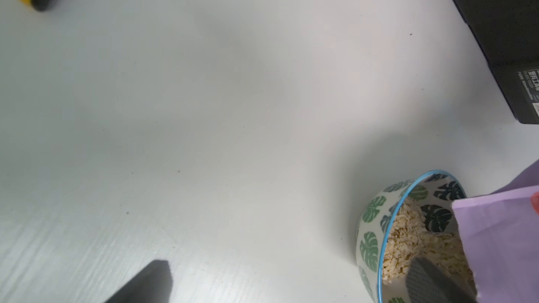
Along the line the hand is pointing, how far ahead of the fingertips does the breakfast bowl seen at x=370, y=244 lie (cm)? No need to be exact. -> Approximately 6 cm
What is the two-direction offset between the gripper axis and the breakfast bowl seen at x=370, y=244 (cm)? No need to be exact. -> Right 6 cm and down 6 cm
